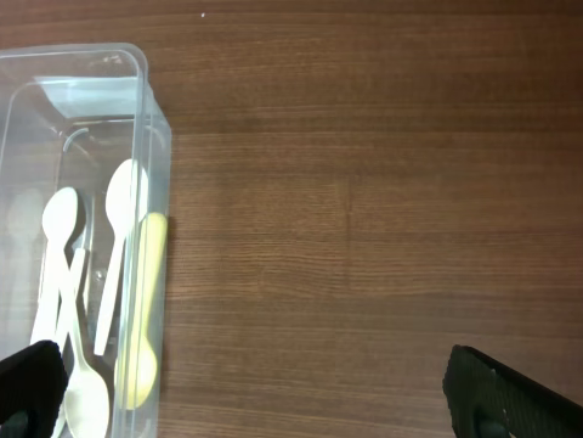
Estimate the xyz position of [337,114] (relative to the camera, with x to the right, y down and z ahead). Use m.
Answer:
(0.041, -0.096, 0.368)

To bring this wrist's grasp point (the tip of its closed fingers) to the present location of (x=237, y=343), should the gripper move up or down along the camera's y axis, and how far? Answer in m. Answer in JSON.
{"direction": "down", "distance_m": 0.069}

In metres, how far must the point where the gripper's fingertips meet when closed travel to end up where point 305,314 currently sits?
0.24

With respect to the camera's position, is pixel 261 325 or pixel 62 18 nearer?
pixel 261 325

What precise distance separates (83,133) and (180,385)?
0.818 ft

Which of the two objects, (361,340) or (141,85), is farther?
(361,340)

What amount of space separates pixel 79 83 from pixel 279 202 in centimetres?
19.4

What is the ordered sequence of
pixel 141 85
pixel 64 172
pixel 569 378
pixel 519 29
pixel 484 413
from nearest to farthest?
pixel 484 413 → pixel 141 85 → pixel 569 378 → pixel 64 172 → pixel 519 29

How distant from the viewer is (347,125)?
0.37 meters

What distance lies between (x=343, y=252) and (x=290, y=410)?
0.440ft

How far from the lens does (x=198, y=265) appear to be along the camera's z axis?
0.34 metres

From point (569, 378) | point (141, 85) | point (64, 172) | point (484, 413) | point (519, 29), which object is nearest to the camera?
point (484, 413)

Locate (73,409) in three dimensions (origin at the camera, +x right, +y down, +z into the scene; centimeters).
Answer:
(-17.7, 15.5, 30.3)

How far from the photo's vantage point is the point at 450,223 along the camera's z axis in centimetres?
34.7

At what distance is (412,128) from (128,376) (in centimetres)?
31.3

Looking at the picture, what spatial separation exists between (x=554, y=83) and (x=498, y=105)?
55 millimetres

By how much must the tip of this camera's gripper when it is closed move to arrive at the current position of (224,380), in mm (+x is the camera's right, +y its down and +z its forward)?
(-46, 97, 223)

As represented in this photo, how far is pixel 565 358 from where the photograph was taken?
325 mm

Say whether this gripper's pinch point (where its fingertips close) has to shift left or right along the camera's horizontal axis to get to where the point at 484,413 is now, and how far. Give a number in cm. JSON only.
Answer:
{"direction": "right", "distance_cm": 4.8}

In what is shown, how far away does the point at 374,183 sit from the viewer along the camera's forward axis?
35.4 centimetres

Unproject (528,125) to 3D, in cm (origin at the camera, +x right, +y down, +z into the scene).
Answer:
(20.8, -8.2, 36.7)

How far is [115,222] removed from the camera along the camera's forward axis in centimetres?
33.7

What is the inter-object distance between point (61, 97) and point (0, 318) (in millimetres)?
202

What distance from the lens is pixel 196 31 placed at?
0.39 meters

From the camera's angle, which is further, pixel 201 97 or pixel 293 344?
pixel 201 97

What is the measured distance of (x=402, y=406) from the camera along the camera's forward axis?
0.32 metres

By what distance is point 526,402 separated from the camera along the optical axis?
72mm
